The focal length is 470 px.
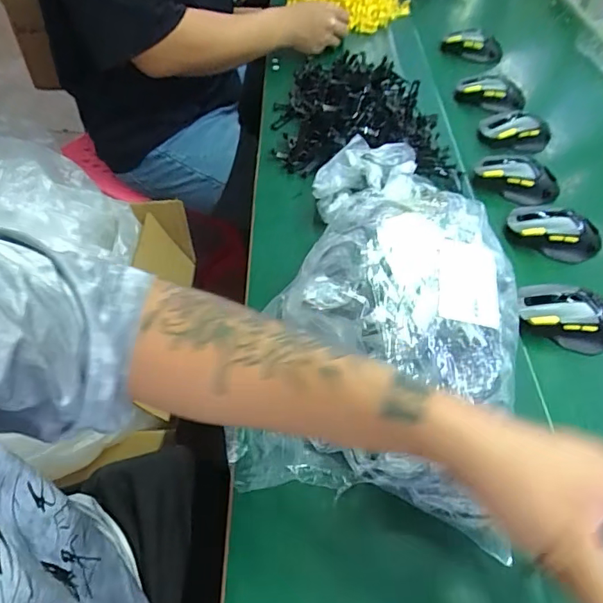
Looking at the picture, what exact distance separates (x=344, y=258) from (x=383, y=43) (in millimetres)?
602

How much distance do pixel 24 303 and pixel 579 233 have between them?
0.572 metres

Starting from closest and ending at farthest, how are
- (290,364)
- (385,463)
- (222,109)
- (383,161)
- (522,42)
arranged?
(290,364) < (385,463) < (383,161) < (222,109) < (522,42)

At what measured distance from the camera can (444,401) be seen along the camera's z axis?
0.263 metres

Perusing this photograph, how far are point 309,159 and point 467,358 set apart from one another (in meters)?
0.402

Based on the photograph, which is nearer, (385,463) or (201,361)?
(201,361)

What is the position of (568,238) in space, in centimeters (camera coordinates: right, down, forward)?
(31.8, -7.5, 56.4)

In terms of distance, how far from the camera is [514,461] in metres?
0.247

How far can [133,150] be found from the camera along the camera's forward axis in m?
0.919

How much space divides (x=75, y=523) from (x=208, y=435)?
43.1 centimetres

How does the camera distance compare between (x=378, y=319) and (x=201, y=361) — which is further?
(x=378, y=319)

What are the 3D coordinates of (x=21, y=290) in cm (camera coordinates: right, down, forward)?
(-14.8, -0.6, 25.1)

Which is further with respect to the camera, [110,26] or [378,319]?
[110,26]

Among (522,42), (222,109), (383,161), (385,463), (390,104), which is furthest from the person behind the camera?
(522,42)

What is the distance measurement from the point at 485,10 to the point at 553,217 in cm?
98.7

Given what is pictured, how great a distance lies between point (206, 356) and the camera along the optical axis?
30.0cm

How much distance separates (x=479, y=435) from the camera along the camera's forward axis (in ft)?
0.826

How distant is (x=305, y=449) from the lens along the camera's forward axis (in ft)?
1.340

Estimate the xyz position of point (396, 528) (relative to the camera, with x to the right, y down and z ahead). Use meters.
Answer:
(0.081, 0.195, 0.406)

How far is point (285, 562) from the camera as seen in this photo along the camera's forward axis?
0.389 m

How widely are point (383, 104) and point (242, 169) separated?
1.516ft

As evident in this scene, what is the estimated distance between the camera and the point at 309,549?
0.395m

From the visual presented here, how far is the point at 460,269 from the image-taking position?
393mm
